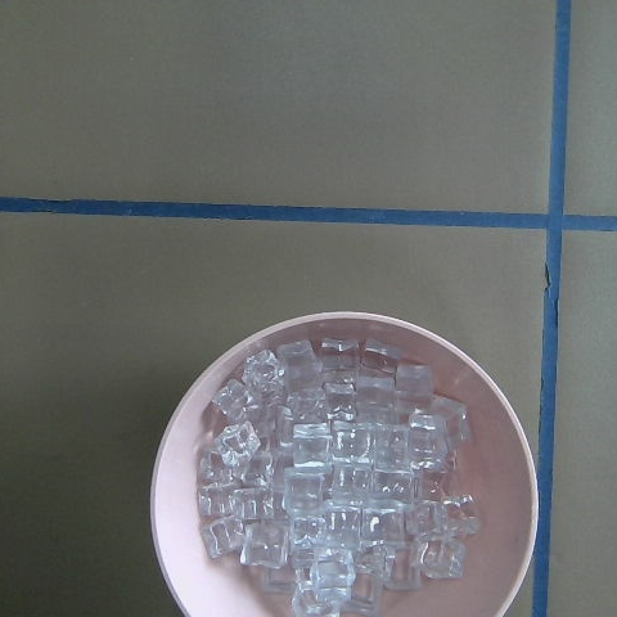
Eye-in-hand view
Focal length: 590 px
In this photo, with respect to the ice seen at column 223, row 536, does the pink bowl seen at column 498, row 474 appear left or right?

right

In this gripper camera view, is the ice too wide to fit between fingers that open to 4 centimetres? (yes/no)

no

